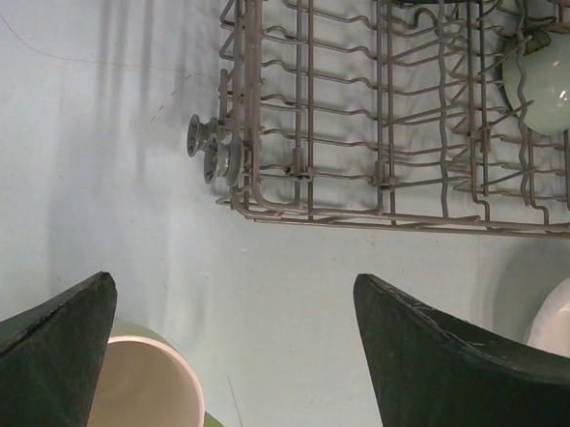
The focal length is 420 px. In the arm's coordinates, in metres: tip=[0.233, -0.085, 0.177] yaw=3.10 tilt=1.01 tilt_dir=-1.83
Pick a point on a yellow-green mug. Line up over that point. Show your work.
Yellow-green mug: pixel (151, 425)
Going straight down, the gripper lands at: (158, 275)
Error right in the picture ≈ -0.012 m
Error up in the picture ≈ -0.086 m
Picture right, in the arm's axes = (cos(yaw), sin(yaw)) = (cos(3.10), sin(3.10)) = (-0.999, 0.042)
Picture up, in the arm's axes = (-sin(yaw), cos(yaw)) = (-0.042, -0.999)
Move = error right × picture right + error up × picture up = -0.012 × (-0.999, 0.042) + (-0.086) × (-0.042, -0.999) = (0.016, 0.085) m
Goal = tip + move = (0.233, -0.085) + (0.016, 0.085) = (0.249, 0.000) m
Length of the move = √(0.016² + 0.085²) = 0.086 m
Lined up to begin with (within 0.02 m)? 0.086 ≥ 0.02, so no
